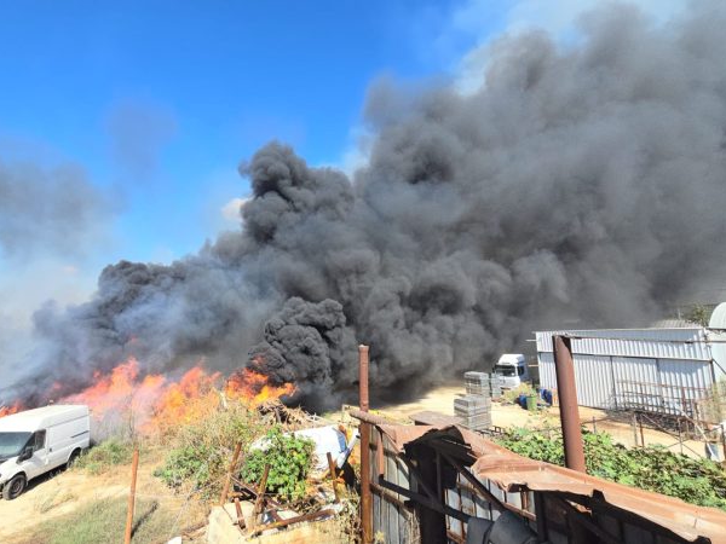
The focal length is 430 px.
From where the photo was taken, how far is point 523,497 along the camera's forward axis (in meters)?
5.16

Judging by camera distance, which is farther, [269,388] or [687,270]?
[687,270]

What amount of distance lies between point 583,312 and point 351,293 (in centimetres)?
2105

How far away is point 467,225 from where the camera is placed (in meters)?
35.4

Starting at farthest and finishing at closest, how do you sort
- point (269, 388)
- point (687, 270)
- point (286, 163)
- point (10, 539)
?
point (687, 270)
point (286, 163)
point (269, 388)
point (10, 539)

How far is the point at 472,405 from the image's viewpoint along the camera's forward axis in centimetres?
1855

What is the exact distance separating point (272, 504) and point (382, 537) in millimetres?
3222

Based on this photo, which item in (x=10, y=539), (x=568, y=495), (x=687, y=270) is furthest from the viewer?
(x=687, y=270)

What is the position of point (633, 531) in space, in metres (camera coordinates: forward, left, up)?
(3.34, -1.94, -1.88)

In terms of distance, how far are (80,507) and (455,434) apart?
39.3 feet

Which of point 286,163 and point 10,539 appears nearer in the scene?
point 10,539

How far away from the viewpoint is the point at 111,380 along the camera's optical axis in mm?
20425

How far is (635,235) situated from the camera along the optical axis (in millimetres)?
35703

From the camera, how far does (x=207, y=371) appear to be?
2282 centimetres

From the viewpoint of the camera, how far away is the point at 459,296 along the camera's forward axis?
1177 inches

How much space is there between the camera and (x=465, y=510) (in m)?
5.49

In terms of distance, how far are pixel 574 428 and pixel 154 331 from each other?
2258 cm

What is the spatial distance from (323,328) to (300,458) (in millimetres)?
13942

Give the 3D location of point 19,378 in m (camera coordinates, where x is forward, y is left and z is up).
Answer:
(18.87, 15.96, -4.99)

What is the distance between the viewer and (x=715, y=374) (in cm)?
2088

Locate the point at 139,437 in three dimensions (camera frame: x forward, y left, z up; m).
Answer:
(16.97, 9.13, -6.74)

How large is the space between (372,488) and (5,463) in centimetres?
1167

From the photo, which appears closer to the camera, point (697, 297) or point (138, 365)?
point (138, 365)
